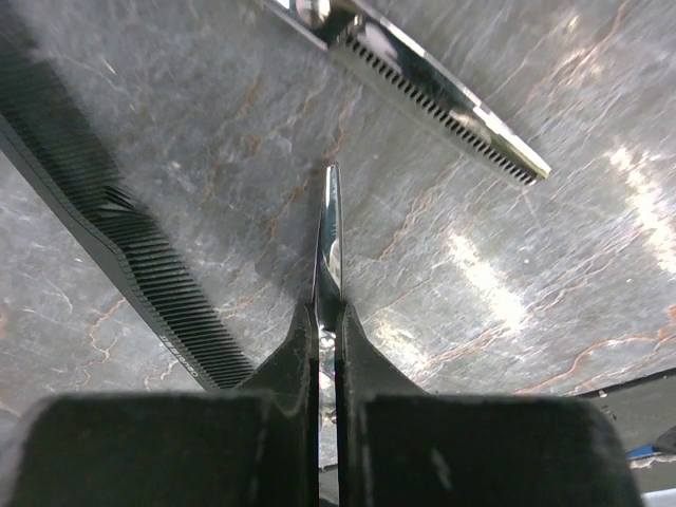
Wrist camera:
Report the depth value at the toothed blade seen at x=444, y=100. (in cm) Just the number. 9.8
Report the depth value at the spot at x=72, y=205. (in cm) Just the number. 12.2
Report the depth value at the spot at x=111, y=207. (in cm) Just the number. 12.4
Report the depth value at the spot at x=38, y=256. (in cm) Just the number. 14.1
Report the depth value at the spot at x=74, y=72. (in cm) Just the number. 9.9
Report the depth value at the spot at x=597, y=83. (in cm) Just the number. 9.5
